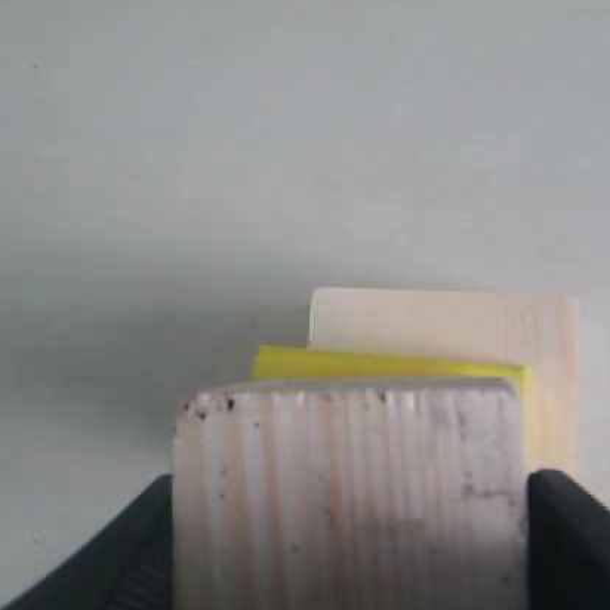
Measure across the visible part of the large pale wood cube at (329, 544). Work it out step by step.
Actual span: about 4.8 cm
Edges: (175, 546), (526, 542)
Apparent span = sqrt((526 - 175)^2 + (546 - 542)^2) = 351 px
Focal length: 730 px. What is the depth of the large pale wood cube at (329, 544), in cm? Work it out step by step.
Depth = focal length * actual span / apparent span = 730 * 4.8 / 351 = 10.0 cm
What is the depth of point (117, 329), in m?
0.34
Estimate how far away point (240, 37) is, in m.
0.33
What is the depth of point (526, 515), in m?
0.10
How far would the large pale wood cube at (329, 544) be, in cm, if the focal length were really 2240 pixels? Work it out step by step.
Depth = focal length * actual span / apparent span = 2240 * 4.8 / 351 = 30.6 cm
